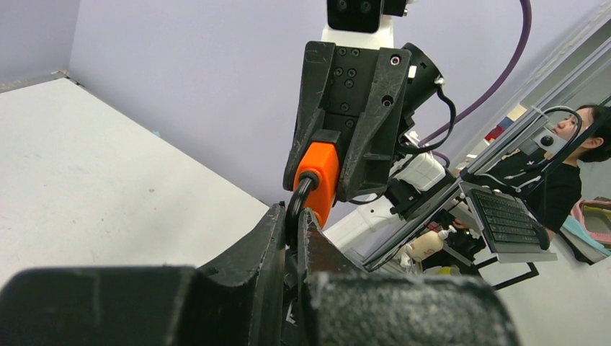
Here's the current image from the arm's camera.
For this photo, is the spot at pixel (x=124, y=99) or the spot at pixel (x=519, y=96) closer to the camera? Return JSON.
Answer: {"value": "spot at pixel (x=519, y=96)"}
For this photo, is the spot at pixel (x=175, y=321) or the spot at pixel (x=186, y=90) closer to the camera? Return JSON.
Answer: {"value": "spot at pixel (x=175, y=321)"}
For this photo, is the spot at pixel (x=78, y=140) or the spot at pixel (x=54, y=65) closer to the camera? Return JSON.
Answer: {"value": "spot at pixel (x=78, y=140)"}
